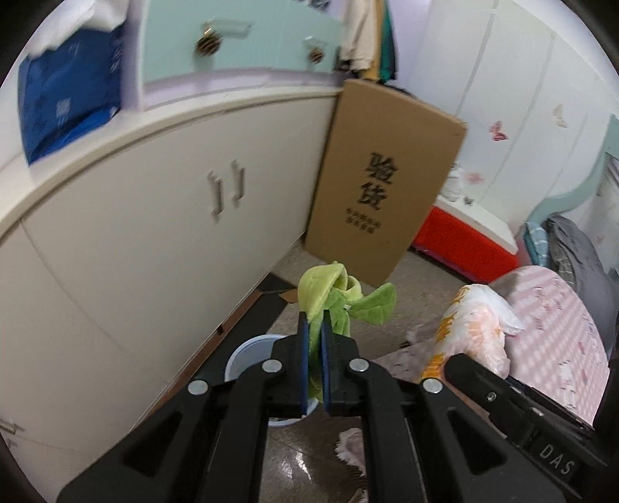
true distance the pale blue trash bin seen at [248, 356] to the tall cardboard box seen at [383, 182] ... 72.1 cm
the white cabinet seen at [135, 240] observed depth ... 31.6 cm
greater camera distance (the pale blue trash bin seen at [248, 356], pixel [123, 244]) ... the pale blue trash bin seen at [248, 356]
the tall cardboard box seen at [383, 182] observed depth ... 79.6 cm
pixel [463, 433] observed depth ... 4.6 cm
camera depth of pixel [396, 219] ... 86.6 cm
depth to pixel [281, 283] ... 103.7 cm
